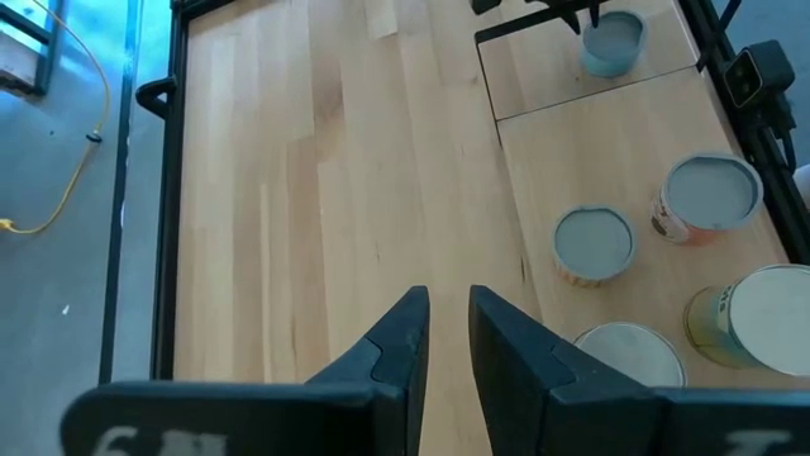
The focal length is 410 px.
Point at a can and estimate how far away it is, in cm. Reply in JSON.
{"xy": [706, 202], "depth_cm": 31.6}
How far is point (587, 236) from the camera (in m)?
0.338
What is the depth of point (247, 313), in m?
0.542
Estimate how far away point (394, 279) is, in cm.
48.9
